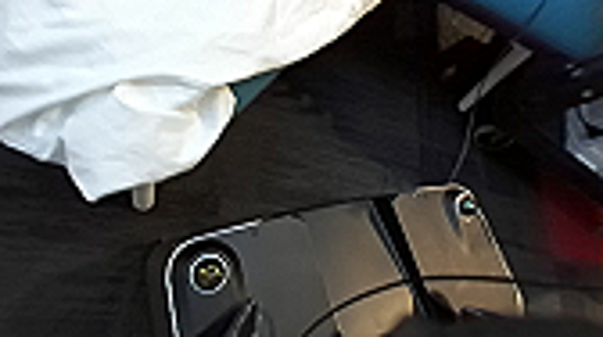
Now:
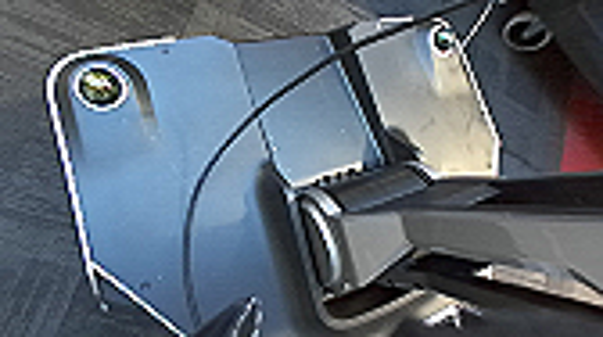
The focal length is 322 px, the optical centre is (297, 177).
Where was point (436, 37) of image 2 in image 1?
[461, 205]
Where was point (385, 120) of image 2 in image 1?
[428, 284]
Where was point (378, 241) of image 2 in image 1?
out of view
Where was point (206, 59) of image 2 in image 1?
[286, 238]
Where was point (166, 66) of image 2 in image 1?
[256, 247]
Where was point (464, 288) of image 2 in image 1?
out of view
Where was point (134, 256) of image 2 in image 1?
out of view
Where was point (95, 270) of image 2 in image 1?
out of view
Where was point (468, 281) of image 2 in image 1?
out of view
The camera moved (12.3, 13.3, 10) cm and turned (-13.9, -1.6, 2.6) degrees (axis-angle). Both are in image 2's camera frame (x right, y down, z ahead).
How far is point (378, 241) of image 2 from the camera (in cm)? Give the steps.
In image 1: out of view, so can't triangulate
Depth: about 29.5 cm
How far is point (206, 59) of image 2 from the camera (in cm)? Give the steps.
In image 1: (286, 238)
Lens distortion: small
Corrected for the turn = (286, 238) rotated by (13.9, 1.6, -2.6) degrees = (296, 159)
Parallax in y = 159 - 59 = 100 px
Pixels from centre = 159 - 177 = -18 px
Depth = (focal length * move down - pixels from centre * move ahead) / parallax = (322 * 13.3 - (-18) * 10) / 100 = (4282.6 - (-180)) / 100 = 4462.6 / 100 = 44.6 cm
